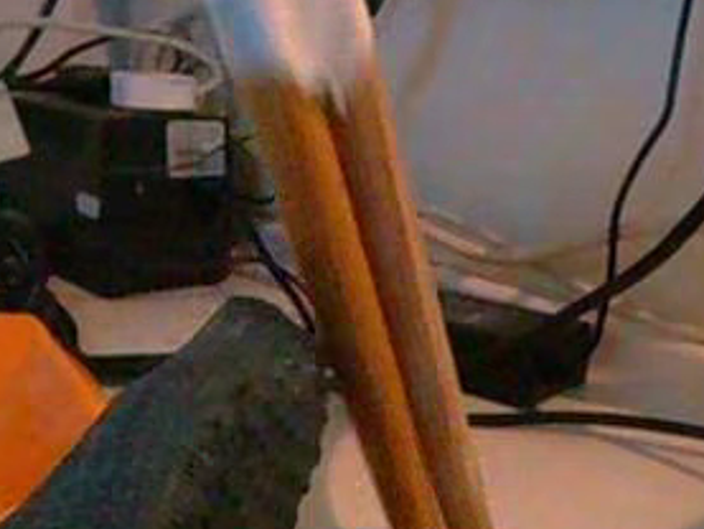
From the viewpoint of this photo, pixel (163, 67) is 73.5cm away.
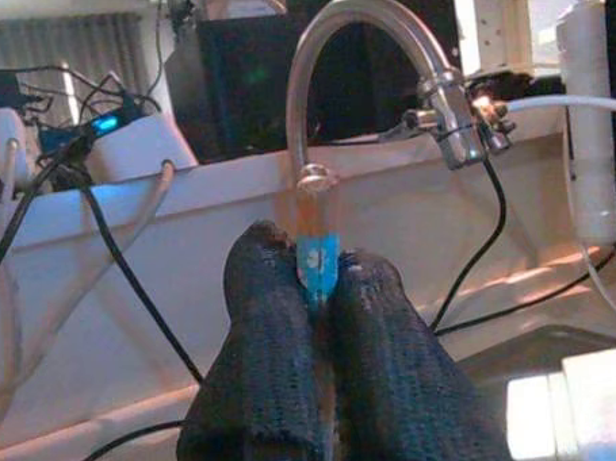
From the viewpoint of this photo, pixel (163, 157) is 43.1cm away.
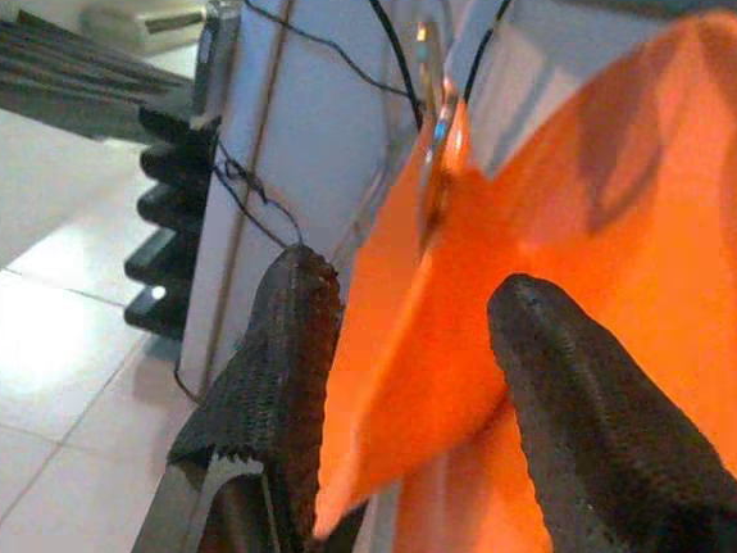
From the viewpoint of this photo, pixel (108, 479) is 68.5cm away.
